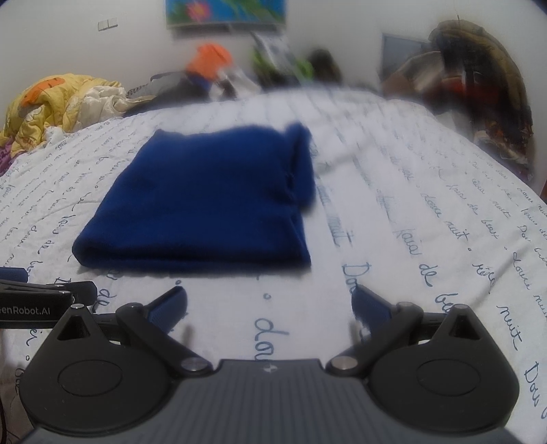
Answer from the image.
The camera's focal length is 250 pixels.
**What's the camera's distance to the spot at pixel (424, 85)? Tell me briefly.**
I'd estimate 1.16 m.

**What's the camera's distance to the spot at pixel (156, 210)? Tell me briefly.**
I'd estimate 0.22 m.

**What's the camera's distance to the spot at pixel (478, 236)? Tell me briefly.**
I'd estimate 0.21 m.

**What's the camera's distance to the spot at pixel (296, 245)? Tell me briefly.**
I'd estimate 0.19 m.

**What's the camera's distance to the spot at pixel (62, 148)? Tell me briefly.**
I'd estimate 0.50 m.

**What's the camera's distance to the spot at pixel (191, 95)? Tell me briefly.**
I'd estimate 0.77 m.

